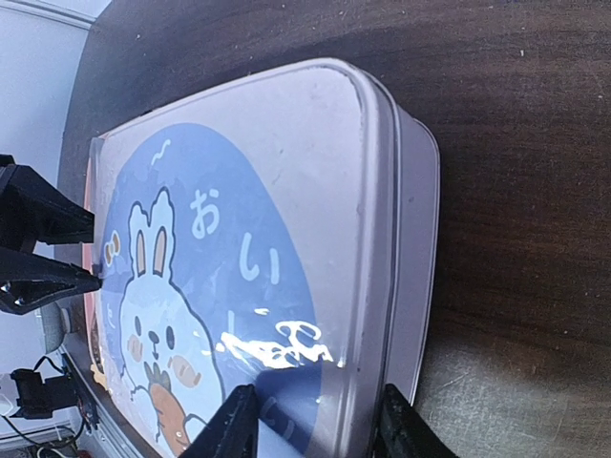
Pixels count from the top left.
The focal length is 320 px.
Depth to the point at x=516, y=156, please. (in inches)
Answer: 4.2
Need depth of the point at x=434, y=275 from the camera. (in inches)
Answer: 5.0
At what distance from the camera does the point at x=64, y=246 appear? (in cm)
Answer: 46.7
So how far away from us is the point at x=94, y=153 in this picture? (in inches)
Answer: 10.5
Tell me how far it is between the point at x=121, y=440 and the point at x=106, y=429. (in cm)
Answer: 7.2
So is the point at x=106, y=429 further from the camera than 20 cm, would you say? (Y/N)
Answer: Y
